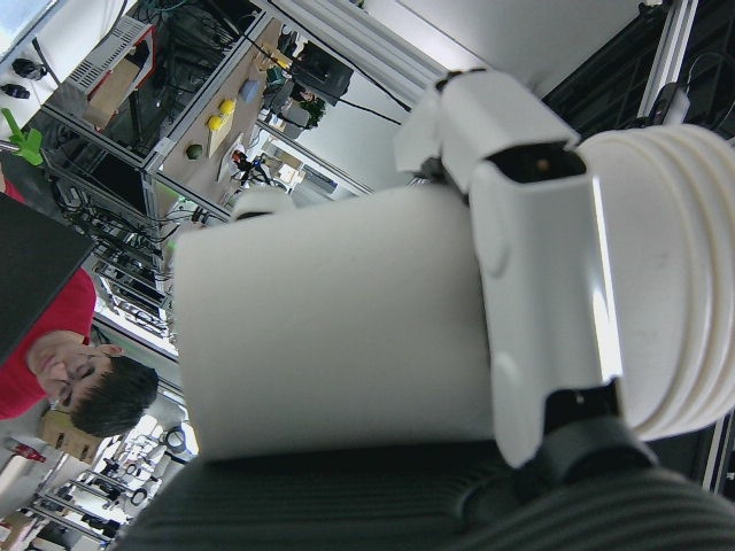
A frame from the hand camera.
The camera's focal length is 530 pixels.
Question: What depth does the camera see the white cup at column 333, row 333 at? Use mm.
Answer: Roughly 99 mm.

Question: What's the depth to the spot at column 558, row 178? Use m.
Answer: I'd say 0.077 m.

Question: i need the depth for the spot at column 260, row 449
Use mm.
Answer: 106 mm, roughly.

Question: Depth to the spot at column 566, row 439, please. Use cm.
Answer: I'd estimate 7.2 cm.

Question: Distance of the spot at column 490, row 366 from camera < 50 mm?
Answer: No.

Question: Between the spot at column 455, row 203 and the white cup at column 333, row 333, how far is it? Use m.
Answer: That's roughly 0.035 m.

